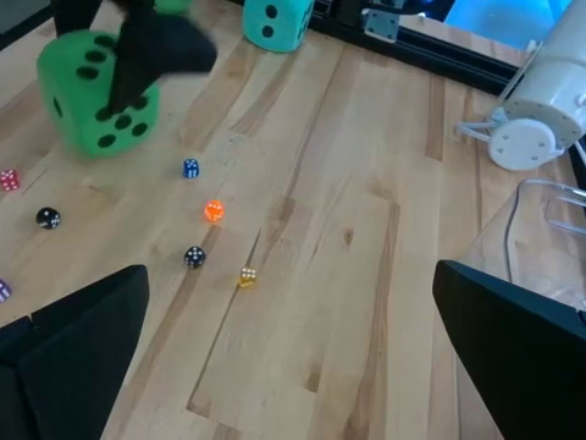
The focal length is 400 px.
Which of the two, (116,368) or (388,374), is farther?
(388,374)

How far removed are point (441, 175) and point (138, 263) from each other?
358 millimetres

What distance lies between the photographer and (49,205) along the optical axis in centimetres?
33.5

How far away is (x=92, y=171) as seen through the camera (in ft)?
1.206

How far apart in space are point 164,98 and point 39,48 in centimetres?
16.8

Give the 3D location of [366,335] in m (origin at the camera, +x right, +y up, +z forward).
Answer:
(0.062, -0.097, 0.342)

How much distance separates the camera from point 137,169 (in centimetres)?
38.3

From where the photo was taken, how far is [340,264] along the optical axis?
37.7 cm

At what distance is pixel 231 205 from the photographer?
385 millimetres

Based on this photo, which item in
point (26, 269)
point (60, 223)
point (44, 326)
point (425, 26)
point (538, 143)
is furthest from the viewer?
point (425, 26)

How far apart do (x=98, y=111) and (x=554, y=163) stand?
1.872 feet

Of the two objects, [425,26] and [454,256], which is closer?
[454,256]

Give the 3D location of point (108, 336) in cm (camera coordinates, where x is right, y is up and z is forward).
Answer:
(-3.9, -2.5, 8.1)

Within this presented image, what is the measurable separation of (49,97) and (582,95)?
547 millimetres

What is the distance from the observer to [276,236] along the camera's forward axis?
0.378 m

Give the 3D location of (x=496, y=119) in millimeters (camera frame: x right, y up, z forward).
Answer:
(263, 131, 534)

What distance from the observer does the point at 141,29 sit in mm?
246

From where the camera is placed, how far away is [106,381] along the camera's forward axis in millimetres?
82

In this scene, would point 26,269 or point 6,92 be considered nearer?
point 26,269

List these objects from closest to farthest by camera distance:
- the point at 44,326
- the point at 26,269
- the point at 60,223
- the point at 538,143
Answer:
the point at 44,326 < the point at 26,269 < the point at 60,223 < the point at 538,143

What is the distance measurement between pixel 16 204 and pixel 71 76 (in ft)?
0.408

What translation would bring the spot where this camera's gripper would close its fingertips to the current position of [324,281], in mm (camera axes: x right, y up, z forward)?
(25, -38, 252)

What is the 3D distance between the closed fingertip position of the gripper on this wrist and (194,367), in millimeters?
216

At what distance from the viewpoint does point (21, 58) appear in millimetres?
434

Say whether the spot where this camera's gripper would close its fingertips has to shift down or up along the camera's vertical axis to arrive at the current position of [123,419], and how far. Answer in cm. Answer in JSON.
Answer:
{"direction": "down", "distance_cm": 11.7}

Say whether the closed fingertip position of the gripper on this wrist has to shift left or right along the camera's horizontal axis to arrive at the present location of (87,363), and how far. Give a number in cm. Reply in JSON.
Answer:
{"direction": "left", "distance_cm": 4.2}

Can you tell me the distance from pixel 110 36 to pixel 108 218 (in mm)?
159
